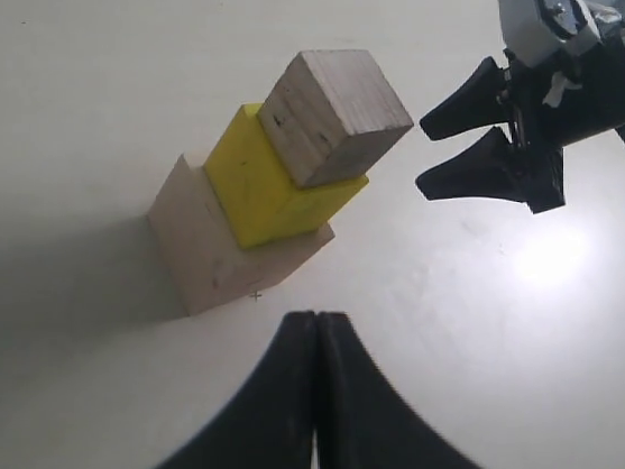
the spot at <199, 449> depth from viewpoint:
6.9 cm
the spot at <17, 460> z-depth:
29.4 cm
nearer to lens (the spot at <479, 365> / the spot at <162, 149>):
the spot at <162, 149>
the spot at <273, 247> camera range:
33.2 cm
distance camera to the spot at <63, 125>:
39.1 cm
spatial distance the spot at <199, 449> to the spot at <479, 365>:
45.7 cm
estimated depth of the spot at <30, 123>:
37.9 cm
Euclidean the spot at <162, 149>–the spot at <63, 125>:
7.0 cm
